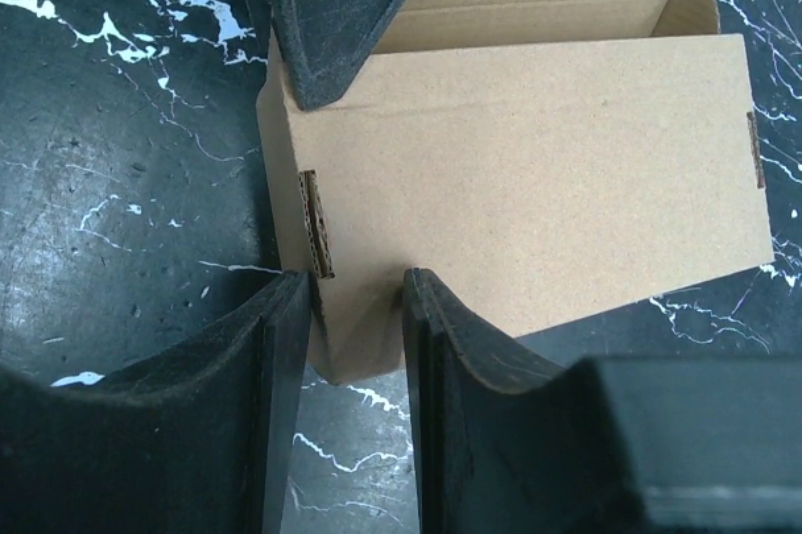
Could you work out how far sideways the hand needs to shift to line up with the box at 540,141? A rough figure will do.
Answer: With respect to the gripper tips, the lateral displacement of the box at 540,141 is 6 centimetres right.
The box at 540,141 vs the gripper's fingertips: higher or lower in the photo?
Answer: The box at 540,141 is higher in the photo.
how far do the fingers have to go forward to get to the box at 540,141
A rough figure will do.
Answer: The approach depth from the fingertips to the box at 540,141 is about 4 centimetres.
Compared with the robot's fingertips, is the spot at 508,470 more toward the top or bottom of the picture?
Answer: The spot at 508,470 is closer to the bottom edge than the robot's fingertips.
